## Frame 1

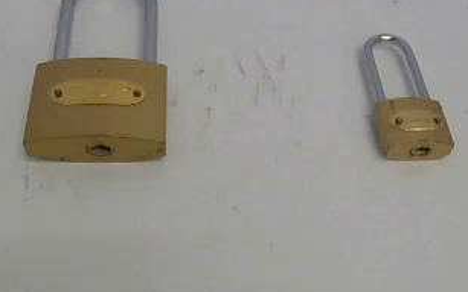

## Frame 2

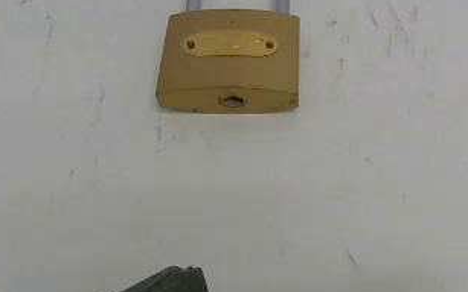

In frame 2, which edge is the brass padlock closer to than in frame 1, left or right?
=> right
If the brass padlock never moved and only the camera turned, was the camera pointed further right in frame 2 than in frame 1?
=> no
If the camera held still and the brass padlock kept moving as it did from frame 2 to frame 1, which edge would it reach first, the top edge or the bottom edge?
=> the bottom edge
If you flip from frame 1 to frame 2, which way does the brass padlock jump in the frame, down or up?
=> up
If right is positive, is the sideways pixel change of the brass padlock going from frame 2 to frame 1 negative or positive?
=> negative
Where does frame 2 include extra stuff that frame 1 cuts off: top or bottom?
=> bottom
